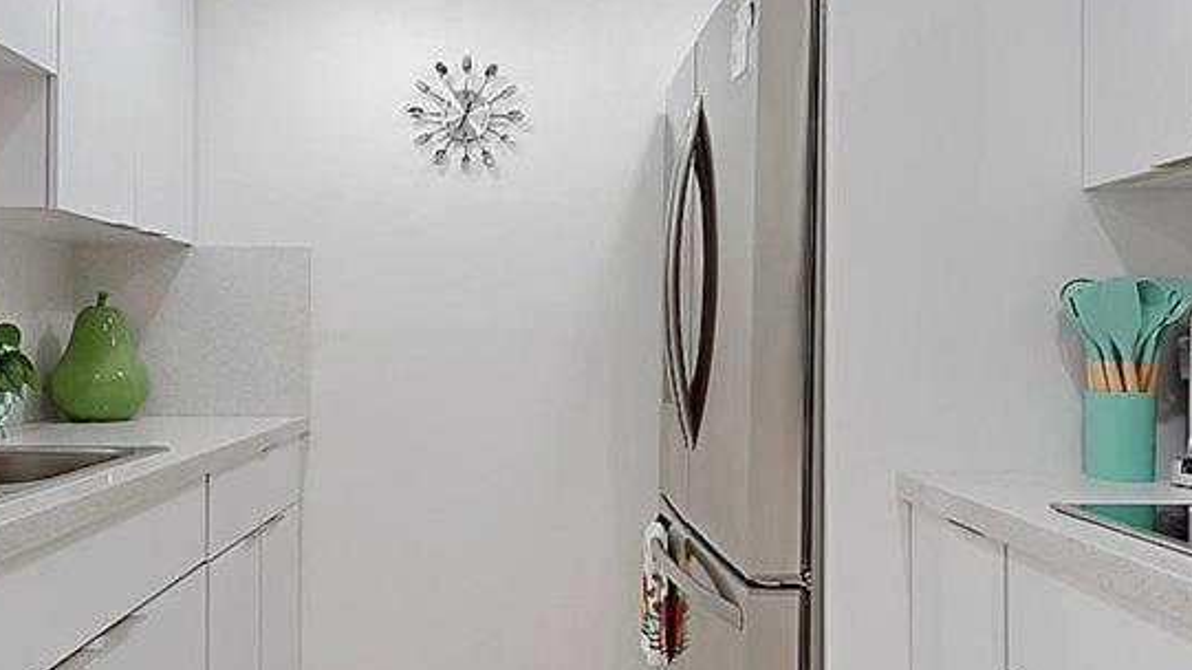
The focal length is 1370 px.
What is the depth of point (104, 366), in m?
3.588
